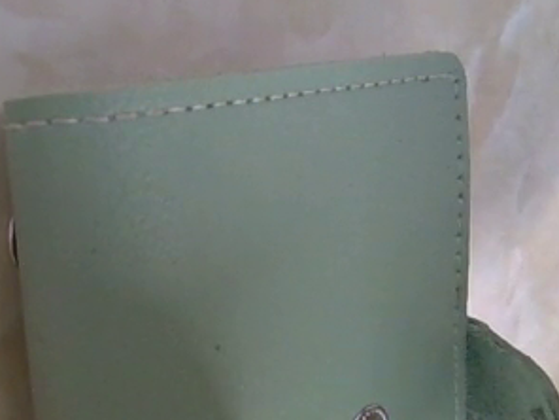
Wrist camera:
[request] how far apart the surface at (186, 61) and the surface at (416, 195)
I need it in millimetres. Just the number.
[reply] 38
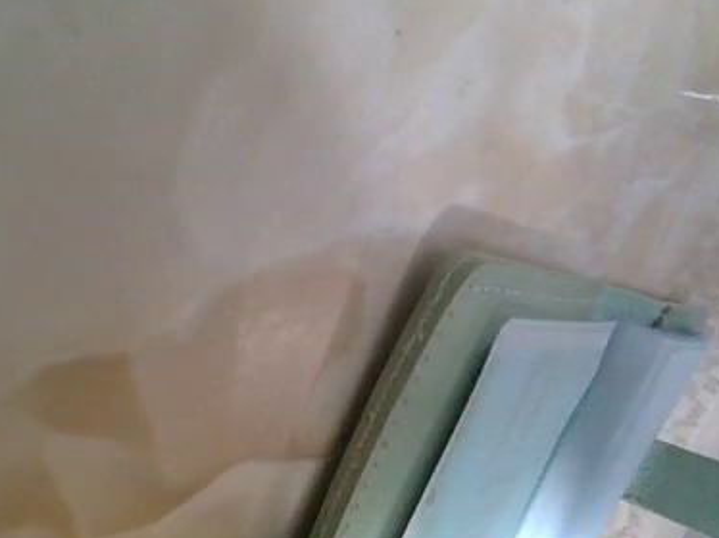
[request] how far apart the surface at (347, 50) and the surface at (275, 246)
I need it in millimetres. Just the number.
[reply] 18
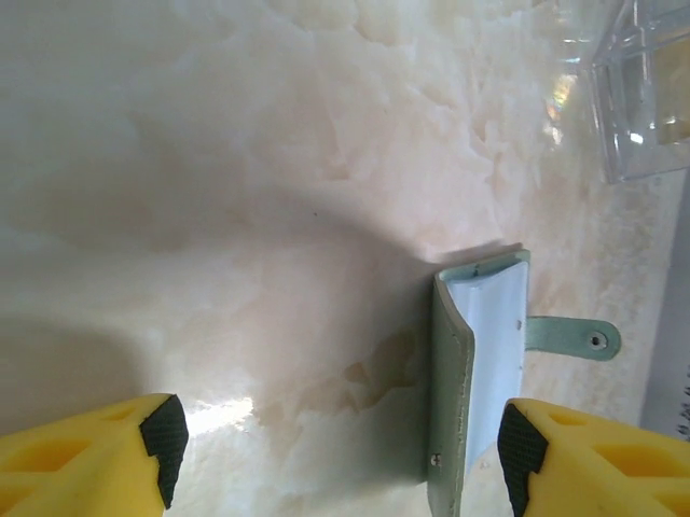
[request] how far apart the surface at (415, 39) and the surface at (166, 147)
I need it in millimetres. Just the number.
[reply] 98
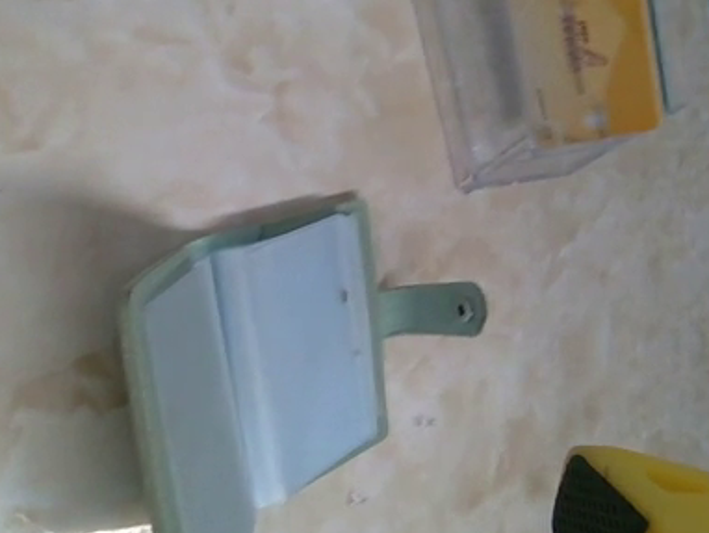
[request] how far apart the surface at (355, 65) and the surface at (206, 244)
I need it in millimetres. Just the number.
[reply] 106
